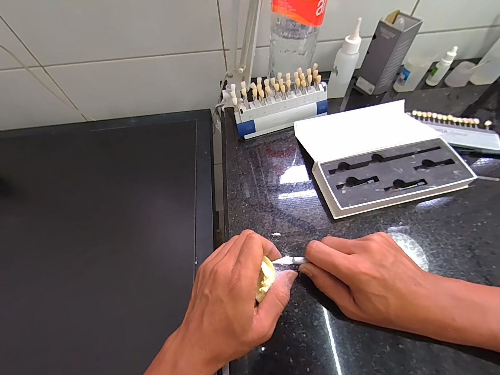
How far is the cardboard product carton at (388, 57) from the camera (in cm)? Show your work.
Edge pixels: (404, 13), (364, 93)
Real size ≈ 17.6 cm
Apparent size = sqrt((404 - 364)^2 + (93 - 13)^2) = 89 px
Focal length ≈ 230 px
Depth = focal length * real size / apparent size = 230 * 17.6 / 89 = 45.5 cm
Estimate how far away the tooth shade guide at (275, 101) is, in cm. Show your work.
Edge pixels: (225, 108), (326, 83)
Real size ≈ 18.5 cm
Apparent size = sqrt((326 - 225)^2 + (108 - 83)^2) = 104 px
Depth = focal length * real size / apparent size = 230 * 18.5 / 104 = 40.9 cm
